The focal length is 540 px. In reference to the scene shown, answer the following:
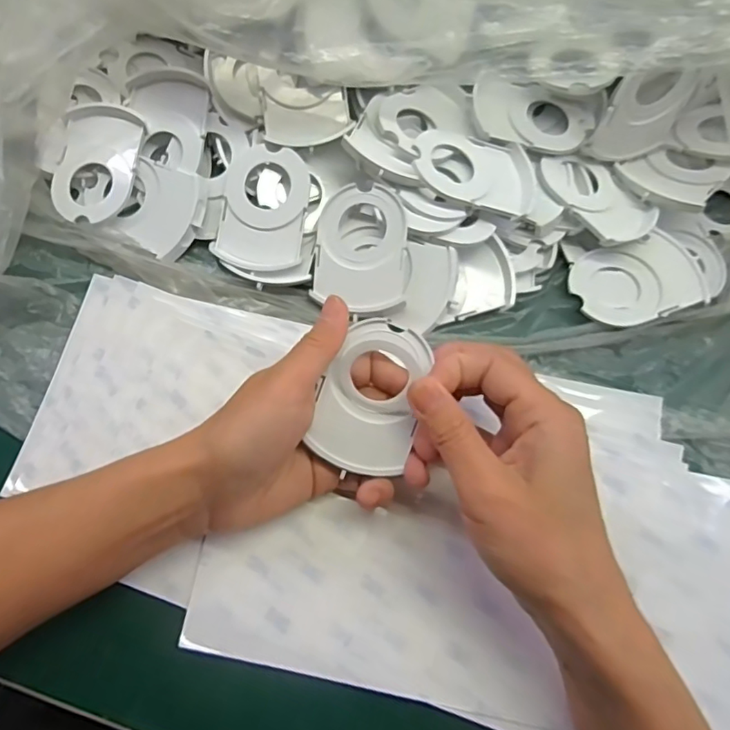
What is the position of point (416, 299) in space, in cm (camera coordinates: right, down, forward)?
(2.8, -4.2, 33.4)

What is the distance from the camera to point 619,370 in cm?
35.2

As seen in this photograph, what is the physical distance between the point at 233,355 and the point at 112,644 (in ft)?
0.52

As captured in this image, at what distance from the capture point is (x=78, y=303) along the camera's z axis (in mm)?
309

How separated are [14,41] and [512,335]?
36.3 centimetres

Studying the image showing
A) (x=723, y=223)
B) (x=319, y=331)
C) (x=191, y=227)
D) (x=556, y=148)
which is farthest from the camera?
(x=723, y=223)

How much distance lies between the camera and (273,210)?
331mm

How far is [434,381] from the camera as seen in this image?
0.850 feet

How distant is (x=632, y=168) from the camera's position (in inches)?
15.11

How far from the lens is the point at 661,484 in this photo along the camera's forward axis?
333mm

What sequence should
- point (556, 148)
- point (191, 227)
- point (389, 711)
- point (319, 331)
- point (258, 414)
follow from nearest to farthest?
1. point (258, 414)
2. point (319, 331)
3. point (389, 711)
4. point (191, 227)
5. point (556, 148)

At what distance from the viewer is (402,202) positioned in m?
0.33

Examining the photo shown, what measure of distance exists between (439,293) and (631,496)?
0.15m

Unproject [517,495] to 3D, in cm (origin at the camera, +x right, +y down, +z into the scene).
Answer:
(5.9, 5.1, 23.6)

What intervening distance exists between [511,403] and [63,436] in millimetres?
236

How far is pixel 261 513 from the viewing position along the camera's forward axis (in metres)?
0.27

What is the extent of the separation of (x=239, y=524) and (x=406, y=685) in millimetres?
111

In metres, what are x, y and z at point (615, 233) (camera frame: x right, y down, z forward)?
(0.151, -0.085, 0.355)

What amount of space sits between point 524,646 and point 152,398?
233mm

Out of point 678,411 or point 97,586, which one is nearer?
point 97,586

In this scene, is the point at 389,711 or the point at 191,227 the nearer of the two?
the point at 389,711

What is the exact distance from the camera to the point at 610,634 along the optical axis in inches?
9.05
